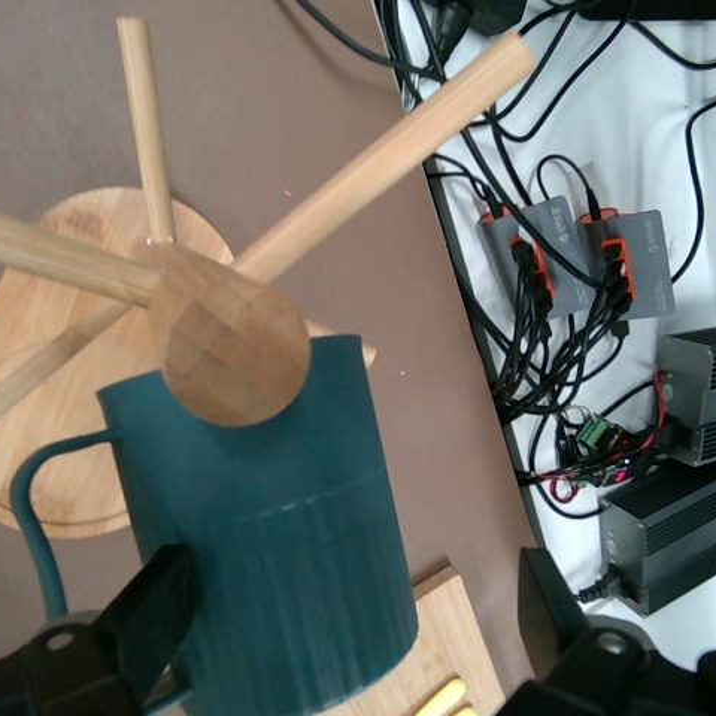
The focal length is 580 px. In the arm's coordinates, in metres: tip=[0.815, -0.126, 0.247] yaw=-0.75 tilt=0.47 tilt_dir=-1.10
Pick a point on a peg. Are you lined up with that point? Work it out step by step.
Peg: at (233, 343)
Going straight down, the gripper lands at: (354, 583)
Error right in the picture ~ -0.035 m
Error up in the picture ~ 0.082 m
Picture right, in the arm's axes = (cos(yaw), sin(yaw)) = (cos(-0.75), sin(-0.75)) = (0.732, -0.682)
Picture up, in the arm's axes = (-sin(yaw), cos(yaw)) = (0.682, 0.732)
Move = error right * picture right + error up * picture up = -0.035 * (0.732, -0.682) + 0.082 * (0.682, 0.732) = (0.030, 0.084) m
New position = tip + move = (0.815, -0.126) + (0.030, 0.084) = (0.845, -0.042) m
Length of the move = sqrt(0.030**2 + 0.084**2) = 0.089 m
Lined up (within 0.02 m)? 0.089 >= 0.02, so no
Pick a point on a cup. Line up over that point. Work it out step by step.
Cup: at (275, 554)
Going straight down, the gripper lands at: (354, 583)
Error right in the picture ~ -0.024 m
Error up in the picture ~ 0.021 m
Picture right, in the arm's axes = (cos(yaw), sin(yaw)) = (cos(-0.75), sin(-0.75)) = (0.732, -0.682)
Picture up, in the arm's axes = (-sin(yaw), cos(yaw)) = (0.682, 0.732)
Move = error right * picture right + error up * picture up = -0.024 * (0.732, -0.682) + 0.021 * (0.682, 0.732) = (-0.003, 0.032) m
New position = tip + move = (0.815, -0.126) + (-0.003, 0.032) = (0.812, -0.094) m
Length of the move = sqrt((-0.003)**2 + 0.032**2) = 0.032 m
Lined up to begin with (within 0.02 m)? 0.032 >= 0.02, so no
